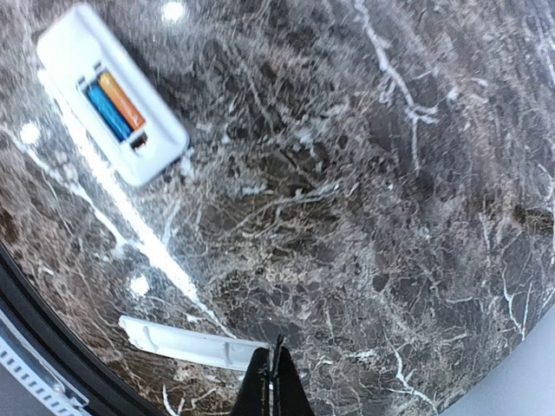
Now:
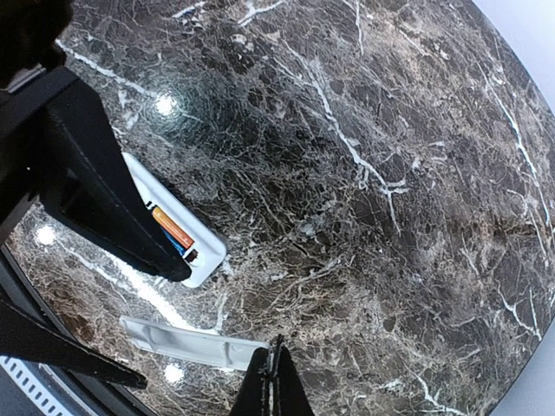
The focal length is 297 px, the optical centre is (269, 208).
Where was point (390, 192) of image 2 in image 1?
[417, 118]
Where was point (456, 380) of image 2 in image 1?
[433, 363]
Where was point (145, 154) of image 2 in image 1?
[110, 11]
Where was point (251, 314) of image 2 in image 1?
[209, 234]
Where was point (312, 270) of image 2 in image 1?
[299, 191]
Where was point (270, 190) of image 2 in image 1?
[264, 74]
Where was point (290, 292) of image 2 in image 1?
[265, 214]
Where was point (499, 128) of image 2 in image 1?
[545, 94]
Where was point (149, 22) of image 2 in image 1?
out of view
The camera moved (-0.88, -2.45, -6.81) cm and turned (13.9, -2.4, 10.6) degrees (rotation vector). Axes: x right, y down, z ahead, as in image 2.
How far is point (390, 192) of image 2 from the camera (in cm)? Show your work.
Match in image 1: (417, 118)
Lens distortion: too large to triangulate
Estimated depth ≈ 27.9 cm
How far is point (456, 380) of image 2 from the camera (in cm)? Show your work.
Match in image 1: (433, 363)
Lens distortion: too large to triangulate
Estimated depth ≈ 28.3 cm
